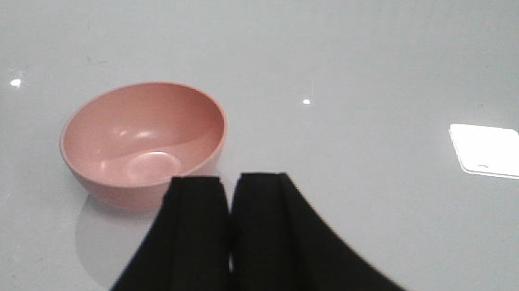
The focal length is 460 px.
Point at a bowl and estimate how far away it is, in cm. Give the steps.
Position in the image: (142, 134)
Endpoints: (81, 182), (210, 96)
Size in the image = sqrt((210 - 81)^2 + (182 - 96)^2) = 155 px
Physical size: about 13.0 cm
Depth = focal length * physical size / size in the image = 460 * 13.0 / 155 = 38.6 cm
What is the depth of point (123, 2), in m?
0.725
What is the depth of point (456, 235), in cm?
35.3
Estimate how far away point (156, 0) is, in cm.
73.0
